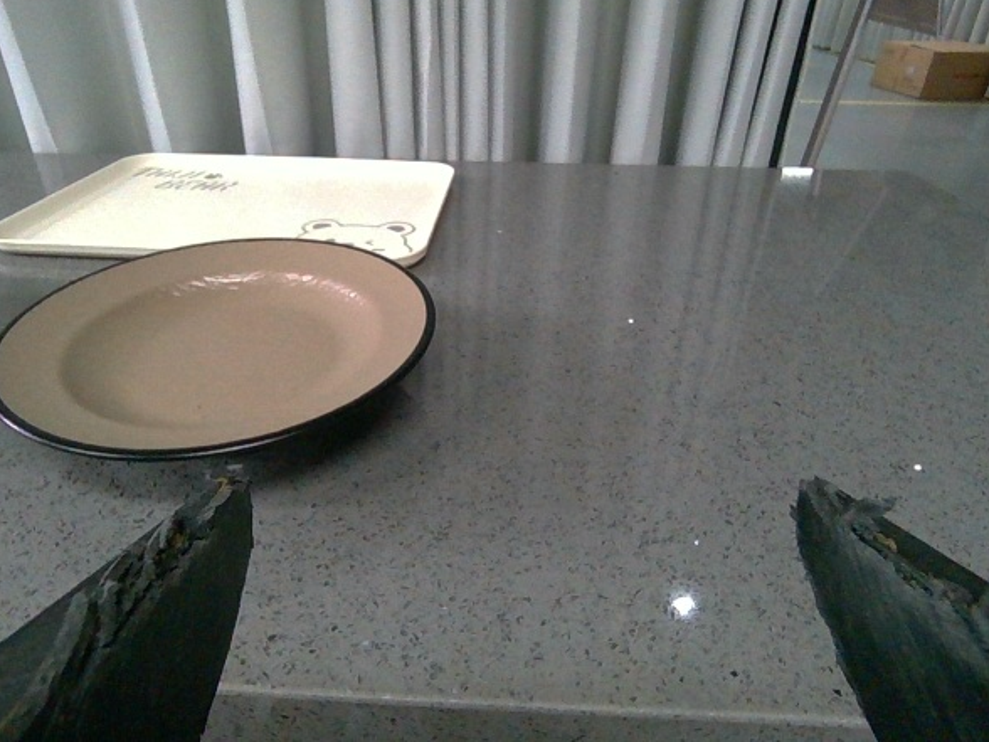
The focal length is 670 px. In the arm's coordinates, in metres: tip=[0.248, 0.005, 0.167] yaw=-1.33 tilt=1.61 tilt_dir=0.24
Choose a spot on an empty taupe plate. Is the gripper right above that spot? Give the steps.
Empty taupe plate: at (204, 339)
Going straight down, the gripper lands: below the picture
Error right in the picture: about -0.163 m
Error up in the picture: about 0.276 m
Picture right, in the arm's axes = (cos(yaw), sin(yaw)) = (cos(-1.33), sin(-1.33)) = (0.238, -0.971)
Picture up, in the arm's axes = (-sin(yaw), cos(yaw)) = (0.971, 0.238)
Move = error right * picture right + error up * picture up = -0.163 * (0.238, -0.971) + 0.276 * (0.971, 0.238) = (0.229, 0.224) m
New position = tip + move = (0.248, 0.005) + (0.229, 0.224) = (0.477, 0.229) m
Distance to move = sqrt(0.229^2 + 0.224^2) = 0.320 m
Lined up (within 0.02 m)? 0.320 >= 0.02, so no
